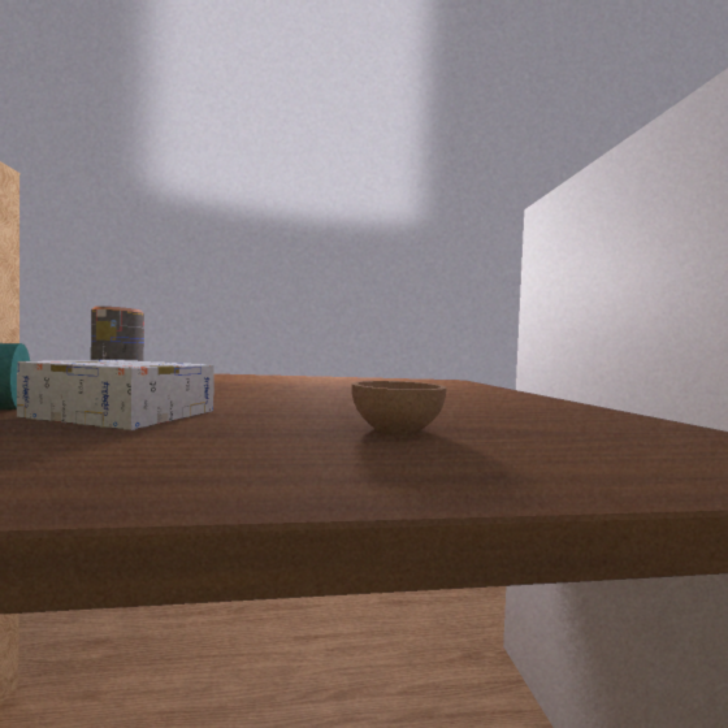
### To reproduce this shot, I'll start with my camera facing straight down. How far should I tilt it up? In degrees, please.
Approximately 88 degrees.

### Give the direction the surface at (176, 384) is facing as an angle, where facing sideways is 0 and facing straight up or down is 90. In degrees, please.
Approximately 0 degrees.

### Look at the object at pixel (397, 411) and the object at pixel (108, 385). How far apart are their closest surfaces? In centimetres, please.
Approximately 15.5 cm.

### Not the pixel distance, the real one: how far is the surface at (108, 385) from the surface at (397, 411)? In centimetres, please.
Approximately 23.0 cm.

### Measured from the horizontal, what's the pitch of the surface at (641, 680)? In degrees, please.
Approximately 90 degrees.

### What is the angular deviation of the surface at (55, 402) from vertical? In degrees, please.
Approximately 0 degrees.

